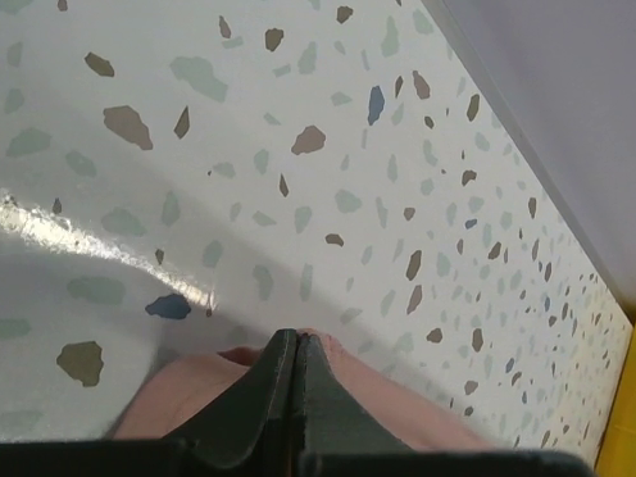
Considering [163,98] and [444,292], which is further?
[444,292]

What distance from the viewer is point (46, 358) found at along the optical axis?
174mm

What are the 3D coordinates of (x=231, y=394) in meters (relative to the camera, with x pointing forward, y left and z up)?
(0.094, 0.016, -0.030)

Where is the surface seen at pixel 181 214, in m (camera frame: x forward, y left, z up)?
(0.204, 0.055, 0.009)

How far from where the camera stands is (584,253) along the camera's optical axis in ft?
1.719

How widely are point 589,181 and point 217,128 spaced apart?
0.376 meters

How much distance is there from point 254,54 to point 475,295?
24.6 cm

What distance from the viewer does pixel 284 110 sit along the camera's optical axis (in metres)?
0.234

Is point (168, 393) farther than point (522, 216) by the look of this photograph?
No

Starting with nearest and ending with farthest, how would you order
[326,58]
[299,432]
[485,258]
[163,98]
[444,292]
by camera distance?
[299,432] → [163,98] → [326,58] → [444,292] → [485,258]

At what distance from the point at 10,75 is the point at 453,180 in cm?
25.8

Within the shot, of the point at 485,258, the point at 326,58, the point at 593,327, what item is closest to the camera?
the point at 326,58

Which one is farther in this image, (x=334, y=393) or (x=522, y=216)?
(x=522, y=216)

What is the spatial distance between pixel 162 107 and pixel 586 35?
262 millimetres

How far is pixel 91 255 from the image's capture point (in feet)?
0.595

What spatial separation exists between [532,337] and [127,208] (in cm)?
39.7

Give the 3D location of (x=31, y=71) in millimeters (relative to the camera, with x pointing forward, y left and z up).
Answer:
(163, 92, 54)

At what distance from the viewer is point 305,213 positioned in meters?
0.250

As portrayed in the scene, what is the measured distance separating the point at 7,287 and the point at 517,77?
0.341m

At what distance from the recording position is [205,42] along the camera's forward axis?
204mm

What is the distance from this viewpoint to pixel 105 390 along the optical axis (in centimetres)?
19.0

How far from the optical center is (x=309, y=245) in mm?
254

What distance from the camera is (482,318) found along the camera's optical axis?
38.8 cm
